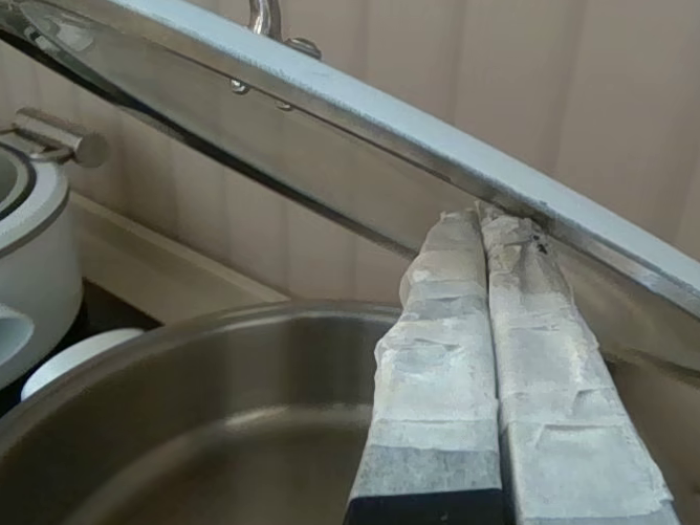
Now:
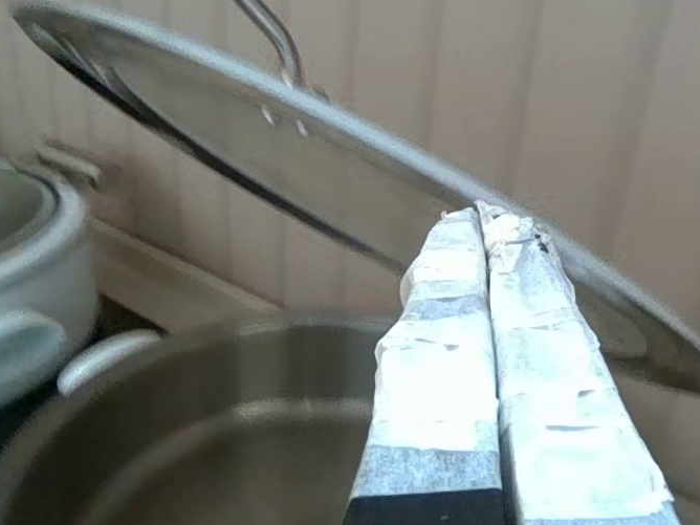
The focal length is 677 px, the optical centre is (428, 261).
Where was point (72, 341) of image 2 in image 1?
[46, 335]
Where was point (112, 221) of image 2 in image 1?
[99, 198]
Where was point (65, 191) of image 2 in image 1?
[42, 165]
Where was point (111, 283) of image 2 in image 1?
[98, 267]
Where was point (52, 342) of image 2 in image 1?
[19, 337]
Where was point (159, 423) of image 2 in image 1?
[139, 436]
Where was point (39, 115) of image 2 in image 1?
[20, 84]
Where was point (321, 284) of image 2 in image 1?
[329, 270]
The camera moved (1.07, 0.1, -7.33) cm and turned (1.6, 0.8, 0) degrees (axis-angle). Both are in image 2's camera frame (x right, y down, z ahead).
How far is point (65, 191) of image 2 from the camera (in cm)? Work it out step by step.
Same point in image 1: (42, 165)
Lens distortion: small
With the camera's turn undone = (42, 165) rotated by (-1.6, -0.8, 0) degrees = (31, 184)
Parallax in x = 31 − 65 = -34 px
Pixels from centre = 31 − 428 = -397 px
Depth = (focal length × move right − pixels from centre × move ahead) ÷ parallax = (677 × 1.07 − (-397) × (-7.33)) ÷ (-34) = (724.39 − 2910.01) ÷ (-34) = -2185.62 ÷ (-34) = 64.3 cm
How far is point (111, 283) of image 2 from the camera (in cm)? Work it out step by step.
Same point in image 1: (98, 267)
Lens distortion: small
With the camera's turn undone = (98, 267) rotated by (-1.6, -0.8, 0) degrees = (86, 286)
Parallax in x = 86 − 111 = -25 px
Pixels from centre = 86 − 428 = -342 px
Depth = (focal length × move right − pixels from centre × move ahead) ÷ parallax = (677 × 1.07 − (-342) × (-7.33)) ÷ (-25) = (724.39 − 2506.86) ÷ (-25) = -1782.47 ÷ (-25) = 71.3 cm
